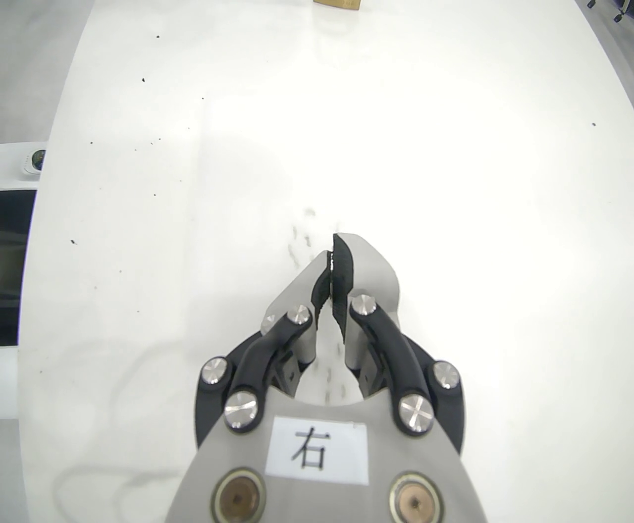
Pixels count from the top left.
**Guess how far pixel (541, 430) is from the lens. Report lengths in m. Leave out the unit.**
0.145

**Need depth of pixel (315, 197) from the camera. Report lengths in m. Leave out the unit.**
0.164

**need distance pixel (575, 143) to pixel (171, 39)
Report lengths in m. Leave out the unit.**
0.368

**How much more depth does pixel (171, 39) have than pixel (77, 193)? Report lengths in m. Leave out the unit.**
0.036

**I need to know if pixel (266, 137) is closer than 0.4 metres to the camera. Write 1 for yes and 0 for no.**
1

